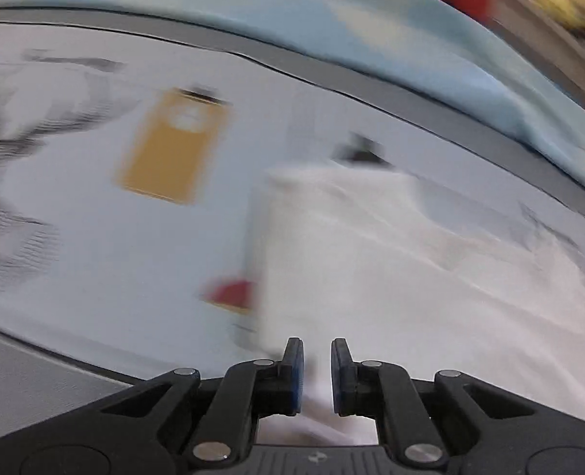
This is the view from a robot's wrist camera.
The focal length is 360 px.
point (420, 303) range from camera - 271mm.
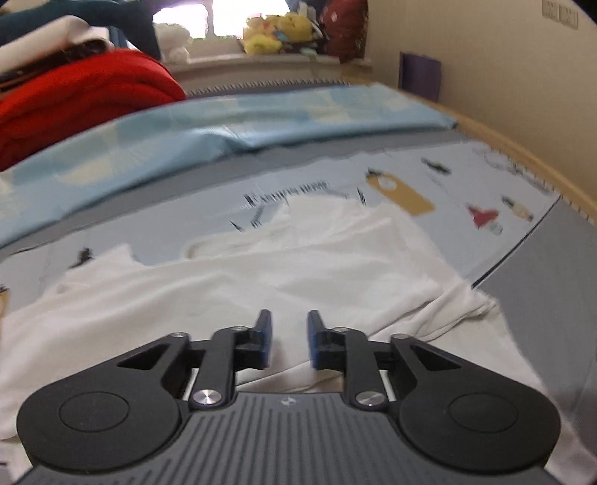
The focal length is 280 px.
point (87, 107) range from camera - 410mm.
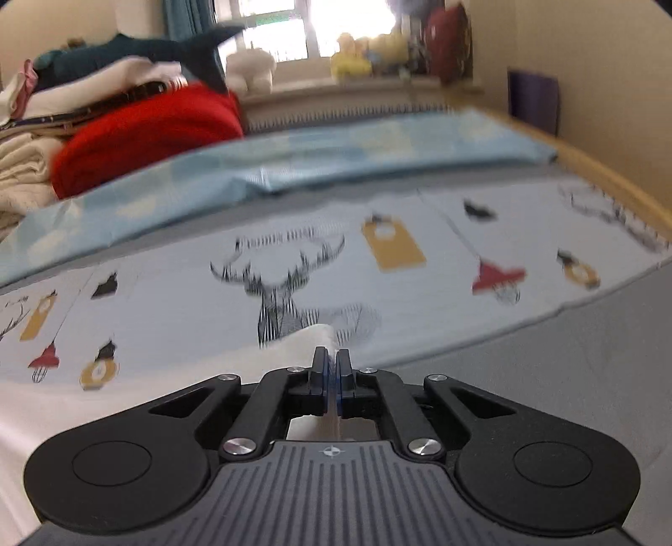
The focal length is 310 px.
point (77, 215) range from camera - 623mm.
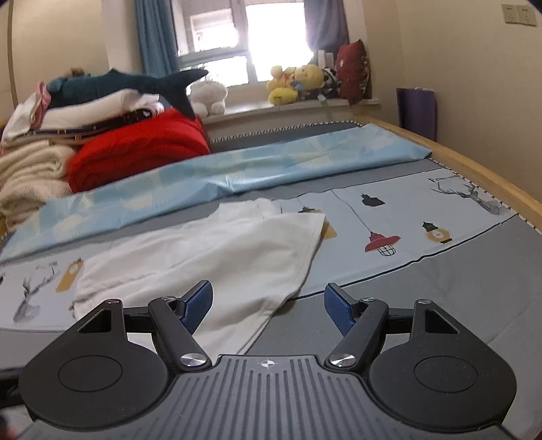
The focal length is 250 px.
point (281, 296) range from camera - 371mm.
